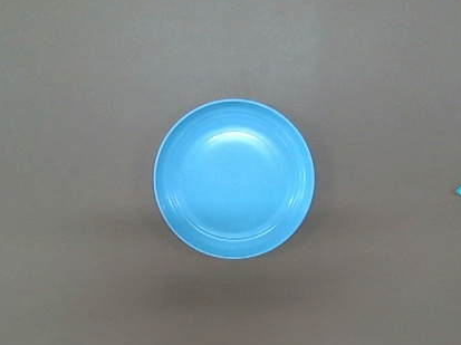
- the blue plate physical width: 199mm
